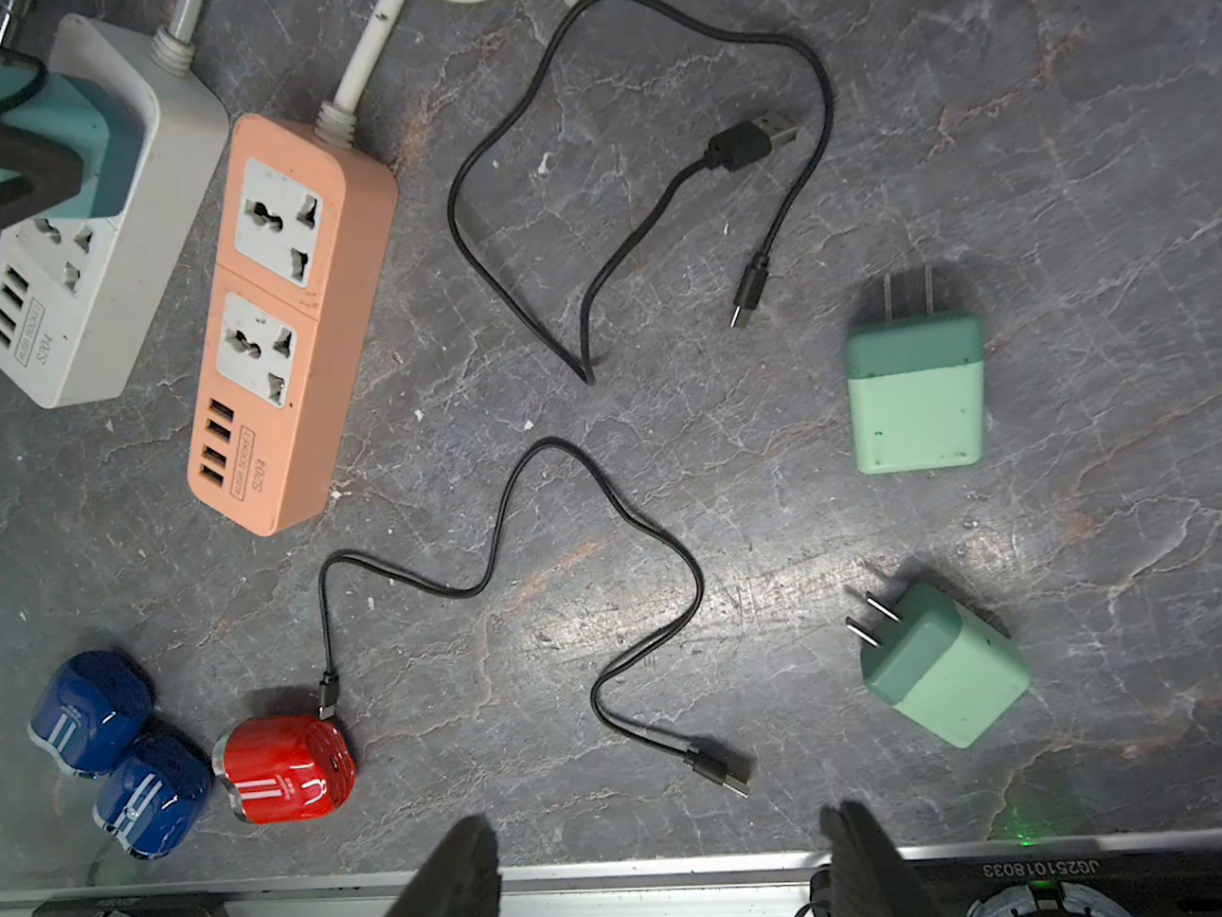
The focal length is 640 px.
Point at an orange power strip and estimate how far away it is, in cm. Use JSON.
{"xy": [308, 197], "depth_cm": 23.6}
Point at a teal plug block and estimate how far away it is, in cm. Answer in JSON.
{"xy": [940, 662], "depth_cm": 23.3}
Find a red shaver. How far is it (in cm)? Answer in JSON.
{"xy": [283, 765], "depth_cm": 33.3}
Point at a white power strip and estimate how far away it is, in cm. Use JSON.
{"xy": [75, 283], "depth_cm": 27.6}
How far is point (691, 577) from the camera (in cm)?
27.6
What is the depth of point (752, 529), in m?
0.26
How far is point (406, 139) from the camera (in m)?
0.25
